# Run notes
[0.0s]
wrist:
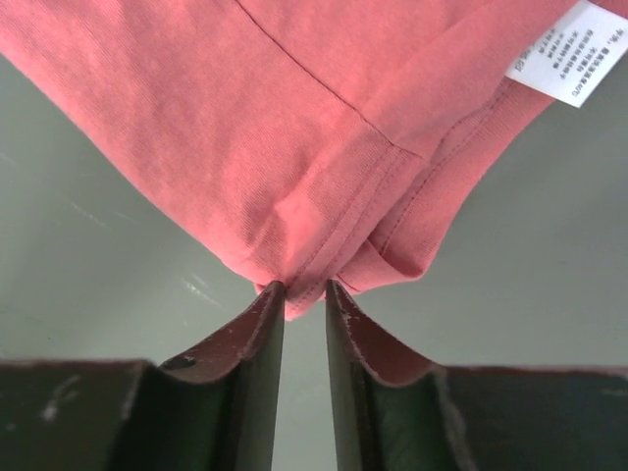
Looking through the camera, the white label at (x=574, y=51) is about 11.7 centimeters away.
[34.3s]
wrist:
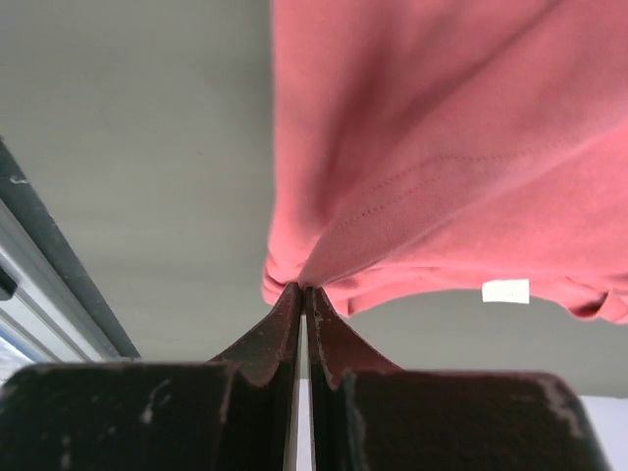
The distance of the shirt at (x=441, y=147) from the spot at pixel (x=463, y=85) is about 2.1 centimeters.
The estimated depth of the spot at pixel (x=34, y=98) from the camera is 13.9 centimeters.
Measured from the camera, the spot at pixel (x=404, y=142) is 13.8 centimeters away.
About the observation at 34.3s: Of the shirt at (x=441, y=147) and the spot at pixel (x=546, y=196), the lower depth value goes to the shirt at (x=441, y=147).
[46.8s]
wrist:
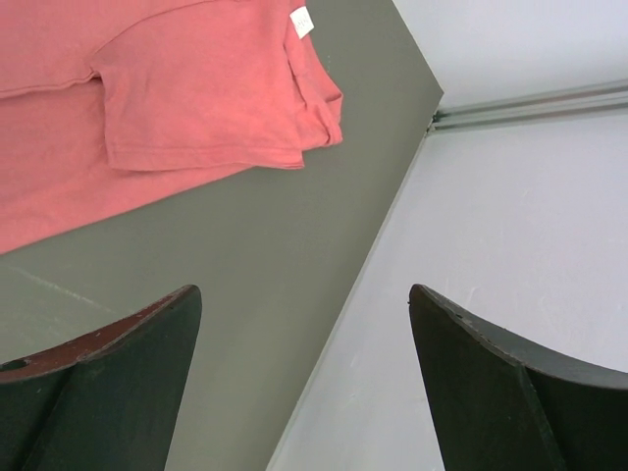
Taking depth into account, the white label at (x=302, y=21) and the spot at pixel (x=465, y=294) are 38.3 centimeters apart.
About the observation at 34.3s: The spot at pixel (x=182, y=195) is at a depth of 17.9 centimeters.
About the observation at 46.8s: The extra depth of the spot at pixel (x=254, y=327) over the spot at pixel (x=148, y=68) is 10.4 centimeters.
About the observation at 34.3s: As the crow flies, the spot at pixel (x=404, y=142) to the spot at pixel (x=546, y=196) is 6.9 centimeters.
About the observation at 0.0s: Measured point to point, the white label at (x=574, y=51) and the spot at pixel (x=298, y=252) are 10.9 centimeters apart.
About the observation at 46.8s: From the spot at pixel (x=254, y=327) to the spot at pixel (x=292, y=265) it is 8.5 centimeters.
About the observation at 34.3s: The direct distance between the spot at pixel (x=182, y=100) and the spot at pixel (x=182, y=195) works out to 5.2 centimeters.
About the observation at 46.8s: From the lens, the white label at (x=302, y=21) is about 43.6 centimeters away.
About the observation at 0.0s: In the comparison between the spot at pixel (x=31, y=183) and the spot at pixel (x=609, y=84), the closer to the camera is the spot at pixel (x=609, y=84).
